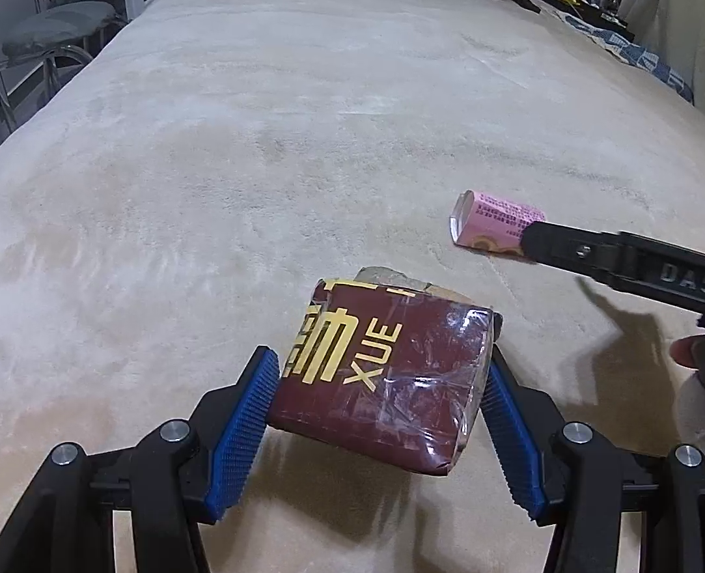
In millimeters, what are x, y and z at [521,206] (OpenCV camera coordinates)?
(110, -51, 243)

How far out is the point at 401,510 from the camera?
0.15 meters

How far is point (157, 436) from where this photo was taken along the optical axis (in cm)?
7.4

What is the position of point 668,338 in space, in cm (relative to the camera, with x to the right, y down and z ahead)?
(23.1, 4.4, 22.8)

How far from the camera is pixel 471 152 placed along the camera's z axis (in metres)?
0.31

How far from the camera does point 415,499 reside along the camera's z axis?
15.6cm

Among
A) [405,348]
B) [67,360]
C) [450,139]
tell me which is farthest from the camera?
[450,139]

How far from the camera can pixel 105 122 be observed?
0.839 feet

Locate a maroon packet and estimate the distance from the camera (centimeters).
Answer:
(384,377), 9.7 centimeters

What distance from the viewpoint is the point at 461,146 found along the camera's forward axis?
0.31m

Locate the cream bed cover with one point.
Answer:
(247, 130)

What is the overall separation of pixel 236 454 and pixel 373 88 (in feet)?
1.17

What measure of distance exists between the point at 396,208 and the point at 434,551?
0.20 m

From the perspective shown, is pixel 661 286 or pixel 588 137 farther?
pixel 588 137

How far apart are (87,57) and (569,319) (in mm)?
1229

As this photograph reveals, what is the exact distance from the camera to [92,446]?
0.14 metres

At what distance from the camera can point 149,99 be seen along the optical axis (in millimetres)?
295

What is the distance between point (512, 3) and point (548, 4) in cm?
49.5

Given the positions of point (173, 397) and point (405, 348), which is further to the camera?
point (173, 397)
